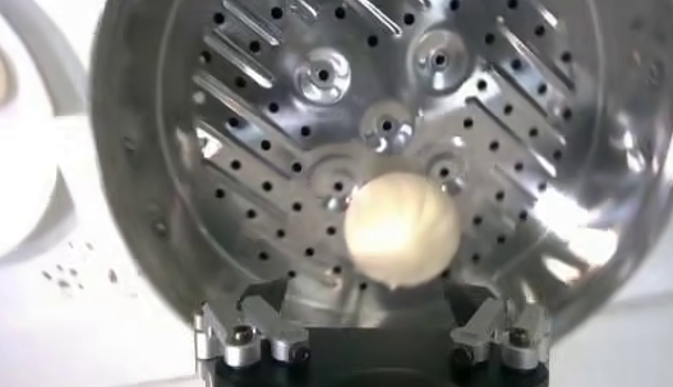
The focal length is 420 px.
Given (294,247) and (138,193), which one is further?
(294,247)

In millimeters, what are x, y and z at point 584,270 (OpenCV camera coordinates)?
(144, 44, 238)

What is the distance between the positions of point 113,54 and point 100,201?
0.080 meters

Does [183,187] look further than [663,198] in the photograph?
Yes

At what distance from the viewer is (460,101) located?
0.263 meters

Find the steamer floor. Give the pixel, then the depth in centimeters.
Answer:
(253, 106), 26.0 centimeters

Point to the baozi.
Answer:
(401, 229)

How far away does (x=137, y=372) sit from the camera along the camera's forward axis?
20.47 inches

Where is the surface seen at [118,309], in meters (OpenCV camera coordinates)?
(-0.251, 0.133, 0.485)

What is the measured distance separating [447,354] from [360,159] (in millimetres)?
150

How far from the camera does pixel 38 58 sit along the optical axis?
1.249 feet

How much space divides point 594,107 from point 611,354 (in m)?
0.331

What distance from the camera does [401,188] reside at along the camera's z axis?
25.7 cm

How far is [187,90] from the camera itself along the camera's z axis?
25.3cm

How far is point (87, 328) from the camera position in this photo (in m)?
0.493

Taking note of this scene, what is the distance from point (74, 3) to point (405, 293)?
0.372 metres

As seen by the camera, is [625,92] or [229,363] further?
[625,92]

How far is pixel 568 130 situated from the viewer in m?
0.271

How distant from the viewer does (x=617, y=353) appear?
454 mm
